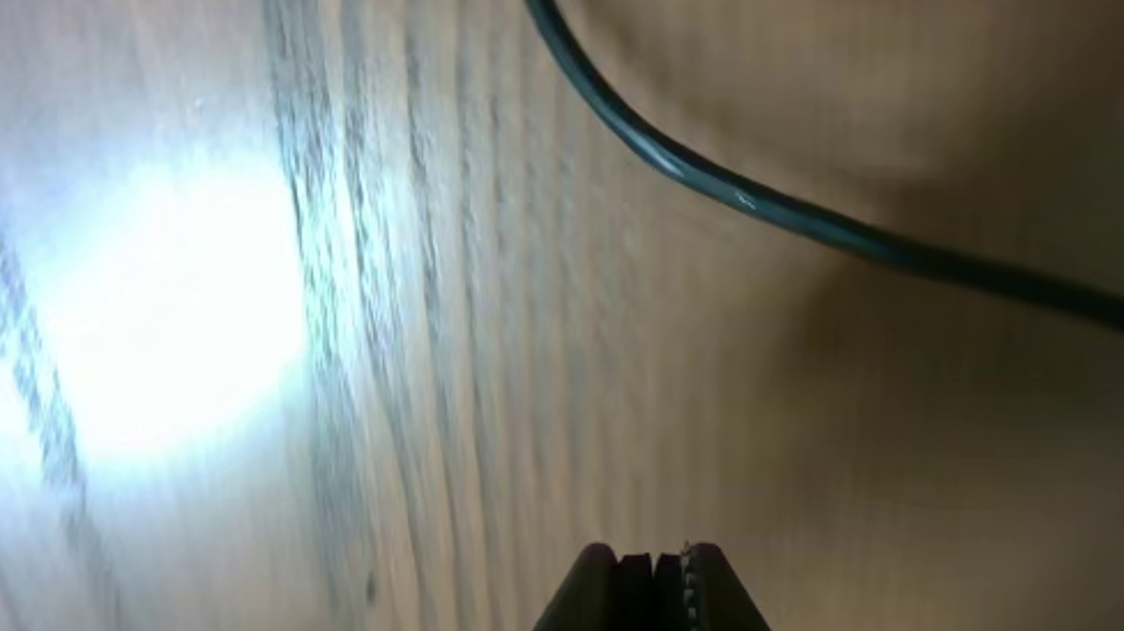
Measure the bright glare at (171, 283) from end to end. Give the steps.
Actual size: about 4.8 cm
Opposite edges: (158, 183), (192, 439)
Apparent size = sqrt((192 - 158)^2 + (439 - 183)^2) = 258 px
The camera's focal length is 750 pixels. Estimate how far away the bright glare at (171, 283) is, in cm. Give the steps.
Distance from the camera = focal length * actual size / apparent size = 750 * 4.8 / 258 = 14.0 cm
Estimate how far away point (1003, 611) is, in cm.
15.8
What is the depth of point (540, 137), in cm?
12.9
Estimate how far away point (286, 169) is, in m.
0.13
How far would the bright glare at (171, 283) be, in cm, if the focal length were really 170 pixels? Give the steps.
Distance from the camera = focal length * actual size / apparent size = 170 * 4.8 / 258 = 3.2 cm
